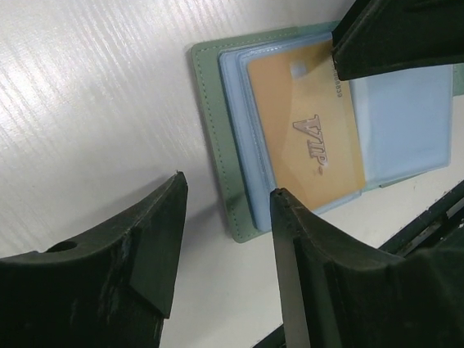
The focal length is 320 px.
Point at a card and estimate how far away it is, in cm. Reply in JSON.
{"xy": [305, 108], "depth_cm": 16.6}
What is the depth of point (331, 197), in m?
0.18
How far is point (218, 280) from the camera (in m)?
0.18
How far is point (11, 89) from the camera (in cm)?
12.7
